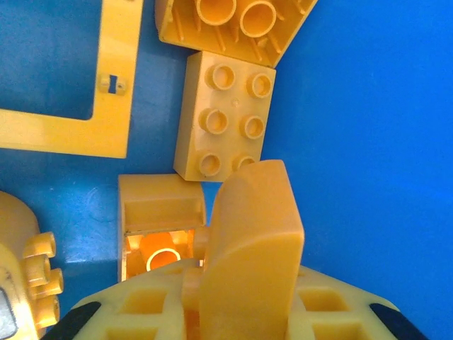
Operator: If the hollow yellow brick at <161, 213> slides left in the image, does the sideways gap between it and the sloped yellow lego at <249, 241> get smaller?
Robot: no
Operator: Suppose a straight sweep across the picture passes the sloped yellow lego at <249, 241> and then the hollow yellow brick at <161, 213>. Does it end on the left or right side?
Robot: left
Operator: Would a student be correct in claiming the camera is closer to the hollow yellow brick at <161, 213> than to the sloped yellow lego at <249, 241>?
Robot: no
